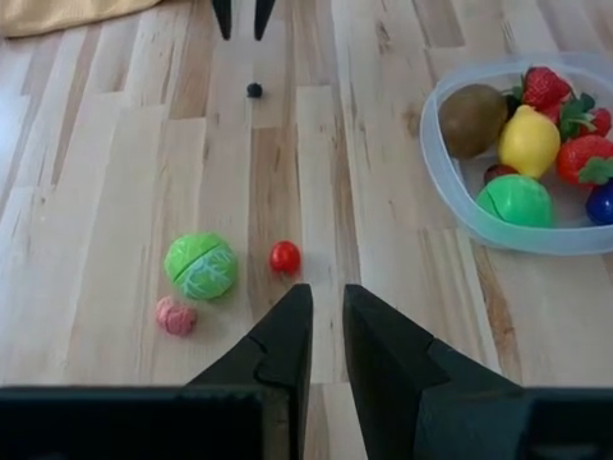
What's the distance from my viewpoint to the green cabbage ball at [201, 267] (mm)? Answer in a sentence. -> From the lens, the green cabbage ball at [201, 267] is about 277 mm away.
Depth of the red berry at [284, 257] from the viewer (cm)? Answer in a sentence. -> From the viewpoint of this photo, the red berry at [284, 257] is 30.0 cm away.
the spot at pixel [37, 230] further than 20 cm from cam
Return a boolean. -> True
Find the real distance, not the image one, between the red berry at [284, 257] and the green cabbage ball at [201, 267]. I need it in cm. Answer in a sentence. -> Taking depth into account, the red berry at [284, 257] and the green cabbage ball at [201, 267] are 6.0 cm apart.
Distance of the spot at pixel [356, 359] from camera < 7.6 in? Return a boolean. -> True
